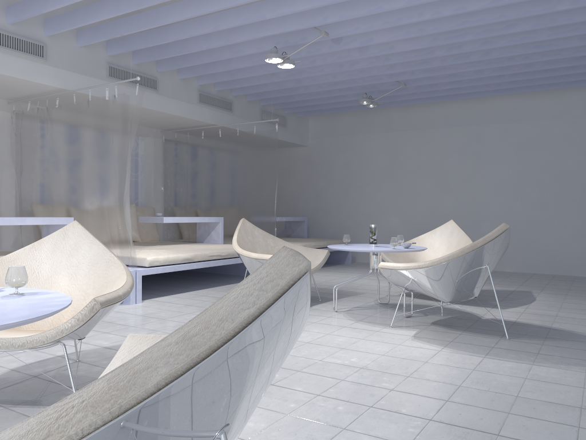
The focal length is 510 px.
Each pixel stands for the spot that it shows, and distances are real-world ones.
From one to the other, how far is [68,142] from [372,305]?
128 inches

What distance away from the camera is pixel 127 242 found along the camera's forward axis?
454cm

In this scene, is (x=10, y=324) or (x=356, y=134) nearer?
(x=10, y=324)

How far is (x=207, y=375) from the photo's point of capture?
64cm

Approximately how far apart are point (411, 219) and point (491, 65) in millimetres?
2959

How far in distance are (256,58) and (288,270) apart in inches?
208

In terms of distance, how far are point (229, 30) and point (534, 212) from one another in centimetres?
488

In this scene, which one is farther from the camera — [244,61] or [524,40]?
[244,61]

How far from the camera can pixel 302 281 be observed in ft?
2.33

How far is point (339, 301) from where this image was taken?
15.3ft

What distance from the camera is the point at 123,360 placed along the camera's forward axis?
1.34 meters

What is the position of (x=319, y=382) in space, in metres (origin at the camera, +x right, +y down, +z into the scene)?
(0.12, 0.78, 2.42)

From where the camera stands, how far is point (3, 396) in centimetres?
220

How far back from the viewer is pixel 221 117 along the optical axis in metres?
6.97

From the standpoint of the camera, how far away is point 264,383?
33.3 inches

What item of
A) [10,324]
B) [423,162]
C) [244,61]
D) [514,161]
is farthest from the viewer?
[423,162]

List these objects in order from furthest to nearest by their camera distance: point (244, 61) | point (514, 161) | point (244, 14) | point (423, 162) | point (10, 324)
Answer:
point (423, 162), point (514, 161), point (244, 61), point (244, 14), point (10, 324)

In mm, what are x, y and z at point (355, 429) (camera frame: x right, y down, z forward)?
(234, 784, 1897)

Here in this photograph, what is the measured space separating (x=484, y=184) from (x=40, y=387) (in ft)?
21.7

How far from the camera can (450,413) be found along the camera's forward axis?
81.0 inches

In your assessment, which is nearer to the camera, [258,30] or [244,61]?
[258,30]

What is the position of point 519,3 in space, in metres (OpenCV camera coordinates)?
(1.89, -1.80, 4.22)

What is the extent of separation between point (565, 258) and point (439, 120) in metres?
2.67
